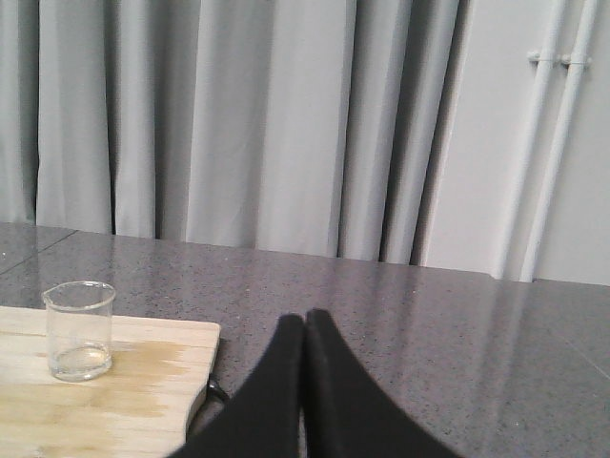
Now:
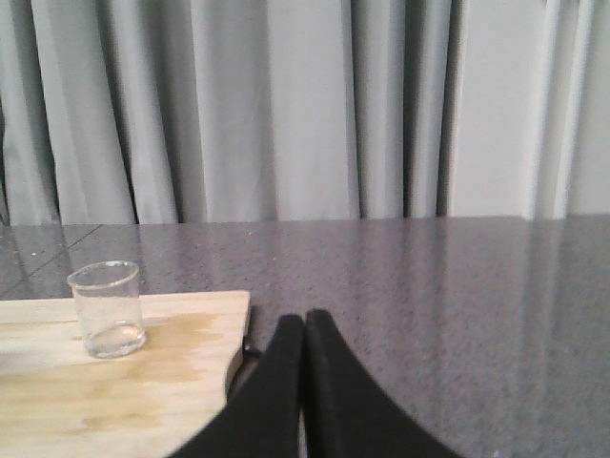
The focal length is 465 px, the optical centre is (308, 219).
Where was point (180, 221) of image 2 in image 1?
[157, 237]
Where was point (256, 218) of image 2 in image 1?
[235, 243]
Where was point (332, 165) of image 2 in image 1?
[316, 202]
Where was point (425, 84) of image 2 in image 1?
[414, 137]
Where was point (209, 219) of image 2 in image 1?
[187, 239]
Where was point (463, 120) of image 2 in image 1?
[446, 177]
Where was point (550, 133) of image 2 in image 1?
[525, 200]
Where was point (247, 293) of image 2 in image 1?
[218, 326]
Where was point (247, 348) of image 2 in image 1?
[211, 386]
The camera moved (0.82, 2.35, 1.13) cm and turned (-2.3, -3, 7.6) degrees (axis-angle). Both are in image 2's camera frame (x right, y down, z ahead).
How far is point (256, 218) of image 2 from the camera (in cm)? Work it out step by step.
In image 1: (235, 243)
Lens distortion: small
Corrected for the turn = (235, 243) rotated by (2.3, 3, -7.6) degrees = (262, 232)
Shift in y = 232 - 218 = 14 px
Pixels from centre = 232 - 219 = 13 px
Depth = (focal length · move down - pixels from centre · move ahead) / shift = (465 · 2.35 - 13 · 1.13) / 14 = (1092.75 - 14.69) / 14 = 1078.06 / 14 = 77.0 cm
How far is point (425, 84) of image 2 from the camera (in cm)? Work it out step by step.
In image 1: (414, 137)
Lens distortion: small
Corrected for the turn = (414, 137) rotated by (2.3, 3, -7.6) degrees = (428, 101)
Shift in y = 101 - 84 = 17 px
Pixels from centre = 101 - 219 = -118 px
Depth = (focal length · move down - pixels from centre · move ahead) / shift = (465 · 2.35 - (-118) · 1.13) / 17 = (1092.75 - (-133.34)) / 17 = 1226.09 / 17 = 72.1 cm
